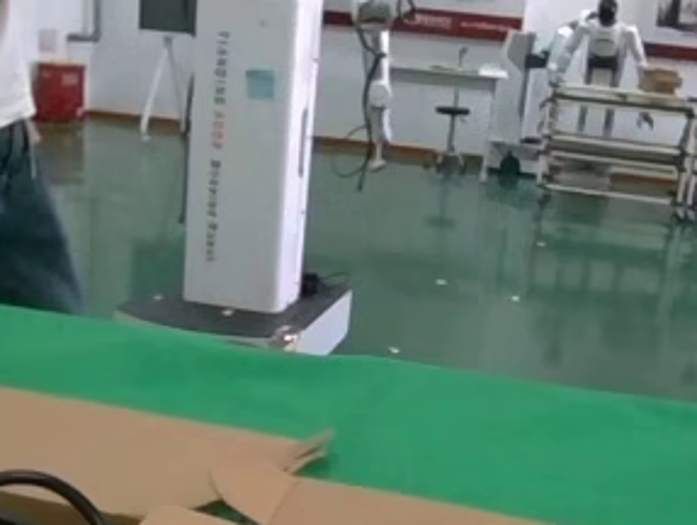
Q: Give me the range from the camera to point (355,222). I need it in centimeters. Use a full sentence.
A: Point (355,222) sits 522.1 cm from the camera.
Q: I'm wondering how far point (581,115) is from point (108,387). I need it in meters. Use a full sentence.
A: Measured in 3D, the distance from point (108,387) to point (581,115) is 6.193 m.
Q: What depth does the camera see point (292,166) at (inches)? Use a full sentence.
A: Relative to the camera, point (292,166) sits at a depth of 101.9 in.
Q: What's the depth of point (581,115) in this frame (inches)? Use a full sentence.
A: From where the picture was taken, point (581,115) is about 257.8 in away.
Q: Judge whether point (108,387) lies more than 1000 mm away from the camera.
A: No
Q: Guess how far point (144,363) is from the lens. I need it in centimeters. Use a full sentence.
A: Point (144,363) sits 77.4 cm from the camera.
